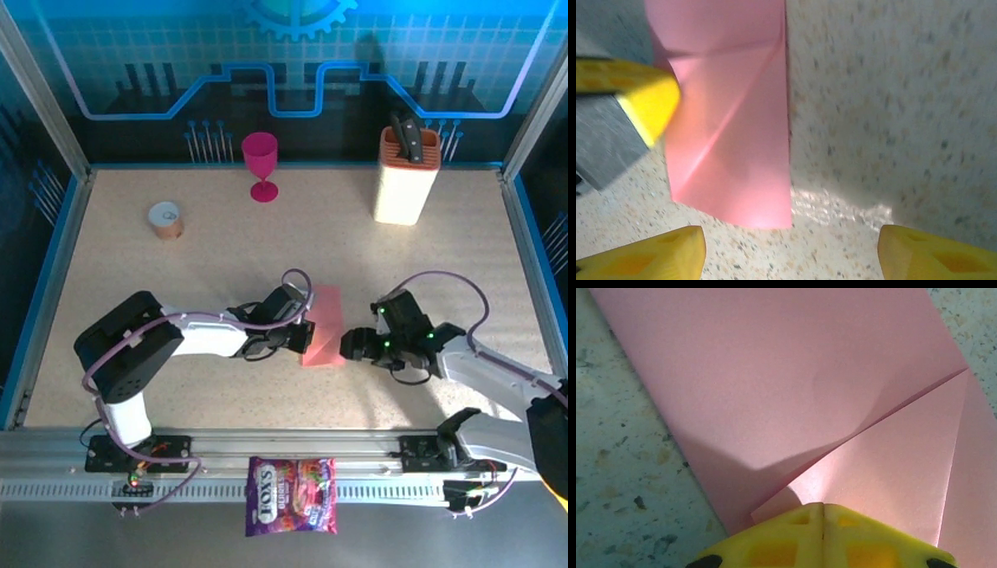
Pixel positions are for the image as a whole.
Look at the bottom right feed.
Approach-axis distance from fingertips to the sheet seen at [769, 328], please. 1.1 in.
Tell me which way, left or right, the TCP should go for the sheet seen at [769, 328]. Easy: left.
